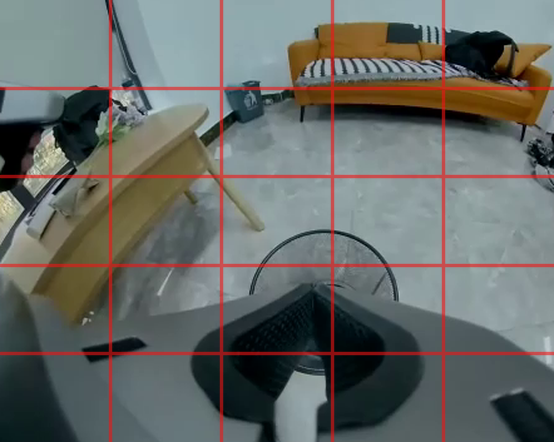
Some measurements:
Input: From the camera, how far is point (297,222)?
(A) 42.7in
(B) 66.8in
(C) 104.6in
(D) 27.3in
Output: (D)
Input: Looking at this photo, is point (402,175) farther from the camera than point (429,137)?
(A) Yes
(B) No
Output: (B)
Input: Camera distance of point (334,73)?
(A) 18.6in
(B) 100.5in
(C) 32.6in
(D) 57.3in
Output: (C)
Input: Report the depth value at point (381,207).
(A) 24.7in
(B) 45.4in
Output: (A)
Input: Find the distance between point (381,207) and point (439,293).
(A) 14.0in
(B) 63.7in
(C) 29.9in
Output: (A)
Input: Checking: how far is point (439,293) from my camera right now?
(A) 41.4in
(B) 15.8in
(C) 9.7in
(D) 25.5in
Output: (B)
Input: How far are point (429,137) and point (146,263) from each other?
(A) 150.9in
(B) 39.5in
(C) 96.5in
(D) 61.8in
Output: (D)
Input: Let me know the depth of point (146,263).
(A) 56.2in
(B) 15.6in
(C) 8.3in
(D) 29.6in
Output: (D)
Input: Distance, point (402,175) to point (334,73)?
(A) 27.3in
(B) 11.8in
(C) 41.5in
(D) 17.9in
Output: (A)
